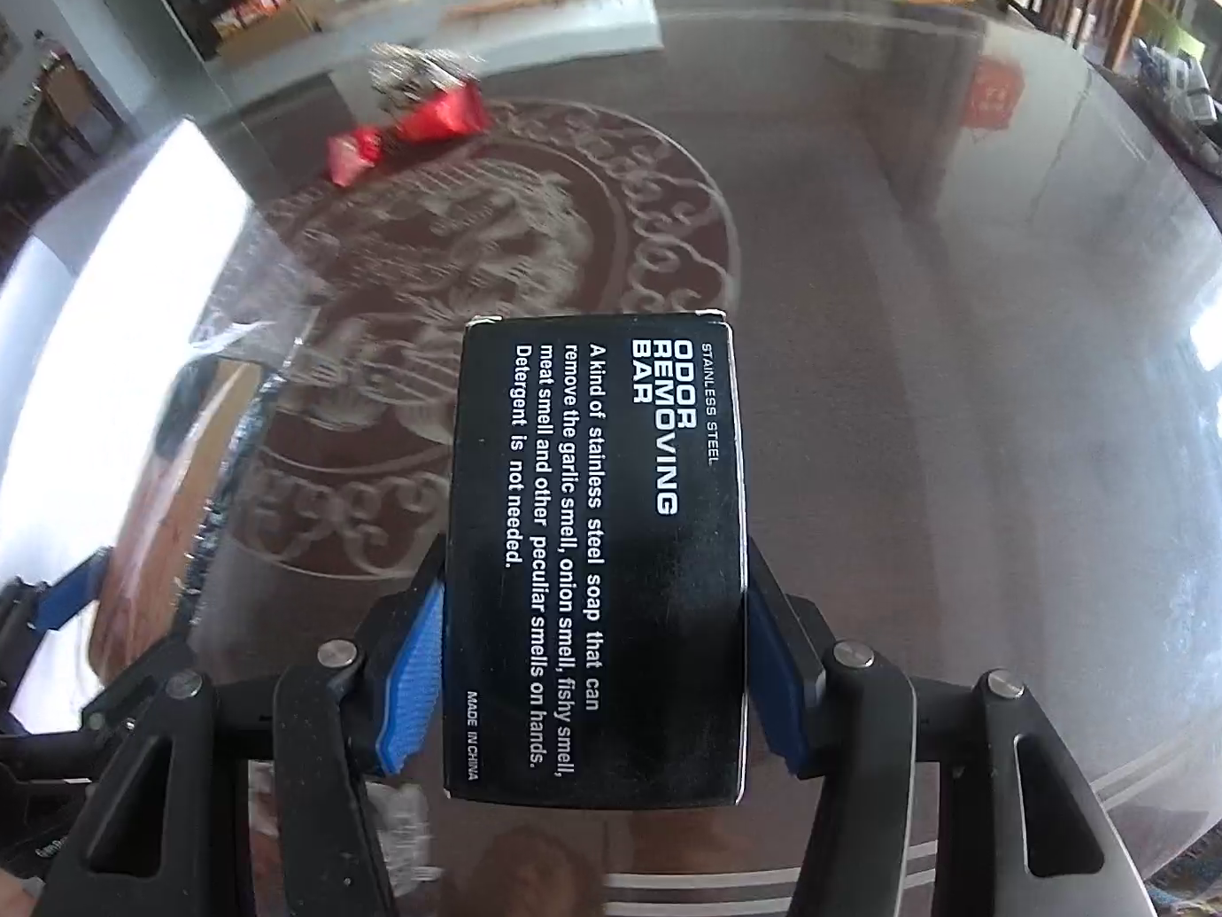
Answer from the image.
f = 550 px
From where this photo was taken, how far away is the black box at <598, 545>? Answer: 10.4 centimeters
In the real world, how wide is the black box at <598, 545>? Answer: 5.9 centimeters
